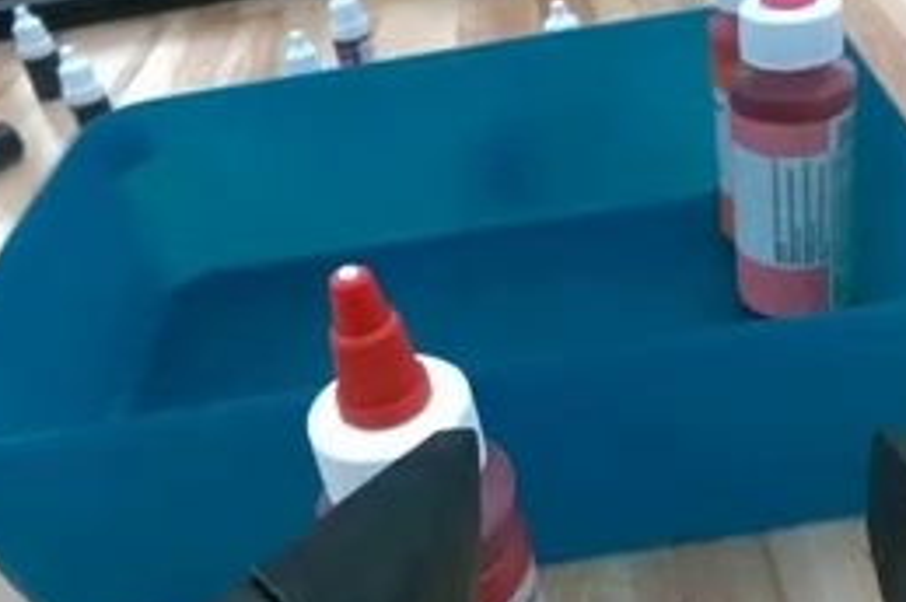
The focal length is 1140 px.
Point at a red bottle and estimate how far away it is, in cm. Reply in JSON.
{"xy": [792, 106], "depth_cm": 30.7}
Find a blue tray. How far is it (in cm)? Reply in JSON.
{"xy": [498, 169], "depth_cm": 41.2}
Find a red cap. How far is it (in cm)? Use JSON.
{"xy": [372, 355], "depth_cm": 16.6}
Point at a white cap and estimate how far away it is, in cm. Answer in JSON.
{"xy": [348, 446], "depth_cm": 17.1}
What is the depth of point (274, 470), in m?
0.255
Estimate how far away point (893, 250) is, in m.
0.306
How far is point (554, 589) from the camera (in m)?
0.276
